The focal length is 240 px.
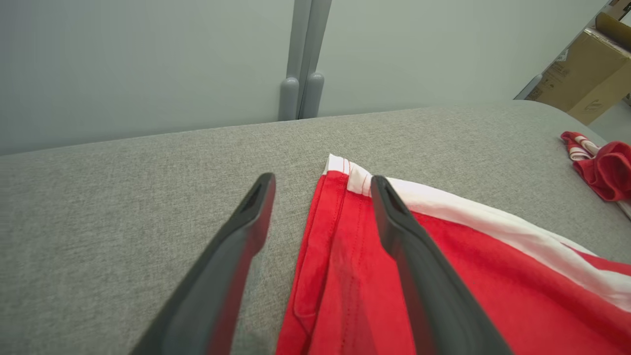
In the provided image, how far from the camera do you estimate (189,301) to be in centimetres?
5.8

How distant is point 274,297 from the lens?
125 mm

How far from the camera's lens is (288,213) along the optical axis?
159 millimetres

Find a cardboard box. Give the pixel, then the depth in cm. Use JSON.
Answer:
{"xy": [581, 79], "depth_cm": 70.4}

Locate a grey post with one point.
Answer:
(300, 58)

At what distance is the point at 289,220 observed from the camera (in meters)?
0.157

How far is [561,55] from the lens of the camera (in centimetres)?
73.2

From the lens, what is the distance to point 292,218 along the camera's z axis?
0.158 m
